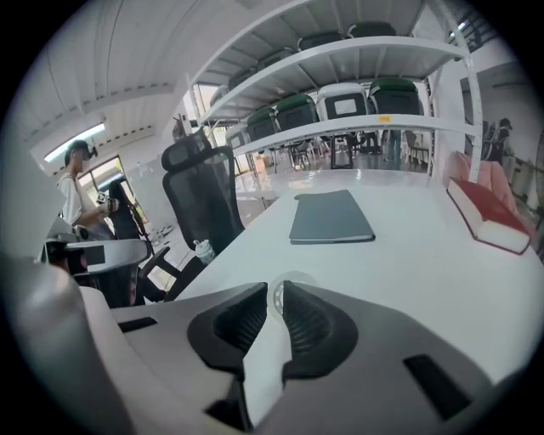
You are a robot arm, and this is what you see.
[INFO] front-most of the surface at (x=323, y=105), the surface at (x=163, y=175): the surface at (x=323, y=105)
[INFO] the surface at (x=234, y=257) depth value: 0.3 m
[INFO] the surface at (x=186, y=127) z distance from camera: 3.4 m
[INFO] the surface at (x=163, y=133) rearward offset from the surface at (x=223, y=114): 1.8 m
